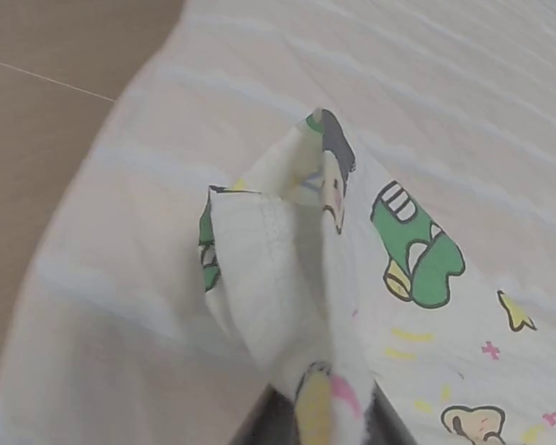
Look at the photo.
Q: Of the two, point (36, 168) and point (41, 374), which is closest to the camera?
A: point (41, 374)
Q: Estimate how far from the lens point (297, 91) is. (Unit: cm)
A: 25.0
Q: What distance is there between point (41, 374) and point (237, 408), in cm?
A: 8.3
